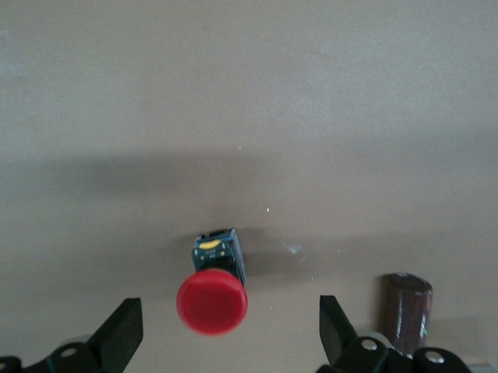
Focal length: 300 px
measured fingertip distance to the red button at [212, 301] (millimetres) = 16
